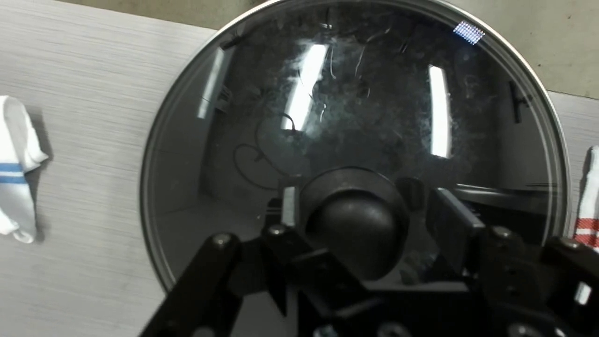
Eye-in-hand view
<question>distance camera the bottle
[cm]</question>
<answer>not in this picture</answer>
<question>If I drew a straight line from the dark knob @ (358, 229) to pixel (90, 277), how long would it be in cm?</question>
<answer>29.6 centimetres</answer>
